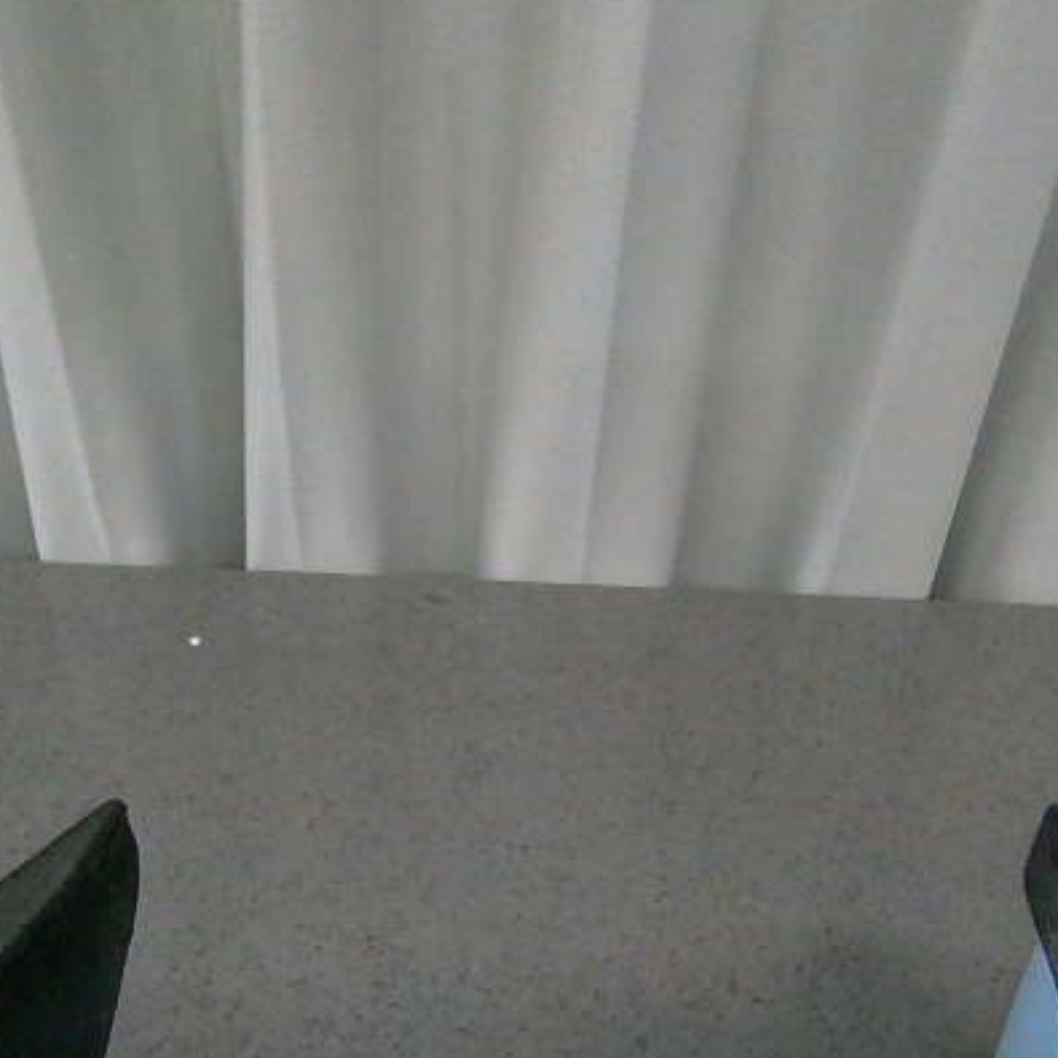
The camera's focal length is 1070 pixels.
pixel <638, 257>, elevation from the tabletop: 20.7 cm
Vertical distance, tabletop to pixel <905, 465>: 9.6 cm
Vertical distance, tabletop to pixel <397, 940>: 0.0 cm
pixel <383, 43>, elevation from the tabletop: 30.3 cm
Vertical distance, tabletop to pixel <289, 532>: 3.4 cm
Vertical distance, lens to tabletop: 34.0 cm
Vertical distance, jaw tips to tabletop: 26.9 cm
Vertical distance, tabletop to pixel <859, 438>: 11.1 cm
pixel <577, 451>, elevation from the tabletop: 9.6 cm
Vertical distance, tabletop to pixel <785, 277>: 19.5 cm
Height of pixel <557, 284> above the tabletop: 19.3 cm
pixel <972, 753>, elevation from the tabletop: 0.0 cm
